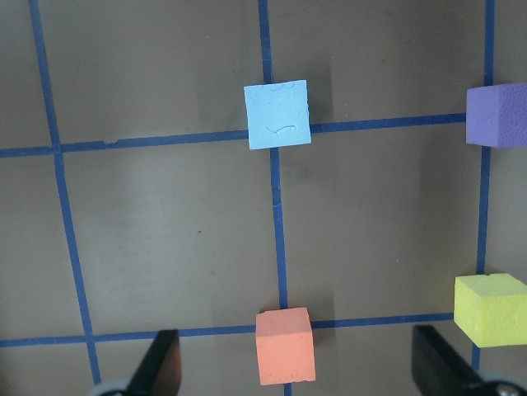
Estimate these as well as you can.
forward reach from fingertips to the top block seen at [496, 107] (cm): 21.4
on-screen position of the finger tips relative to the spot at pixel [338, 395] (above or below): above
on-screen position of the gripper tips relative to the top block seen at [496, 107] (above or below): below
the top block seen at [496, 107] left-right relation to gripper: right
